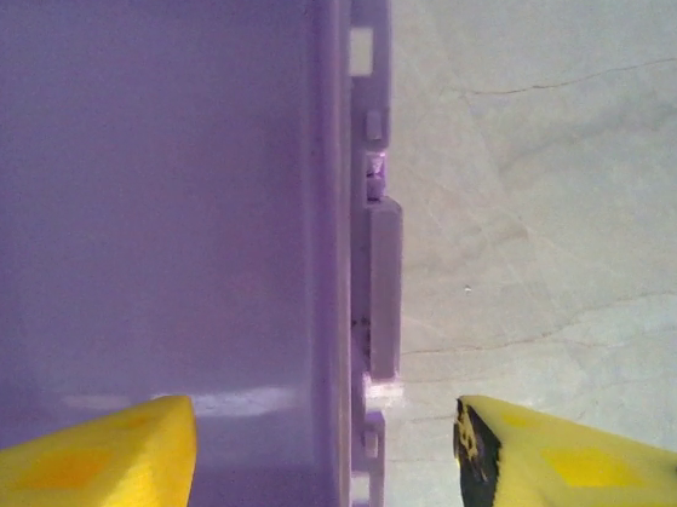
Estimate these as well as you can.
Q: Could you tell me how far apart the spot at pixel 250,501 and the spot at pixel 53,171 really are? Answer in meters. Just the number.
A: 0.133
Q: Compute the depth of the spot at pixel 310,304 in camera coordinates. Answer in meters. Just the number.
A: 0.158
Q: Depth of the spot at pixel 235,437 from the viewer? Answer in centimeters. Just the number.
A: 16.7
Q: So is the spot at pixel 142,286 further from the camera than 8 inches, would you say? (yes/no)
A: no
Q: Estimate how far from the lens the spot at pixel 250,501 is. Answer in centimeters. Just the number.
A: 17.5
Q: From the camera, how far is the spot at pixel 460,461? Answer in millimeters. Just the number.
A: 92
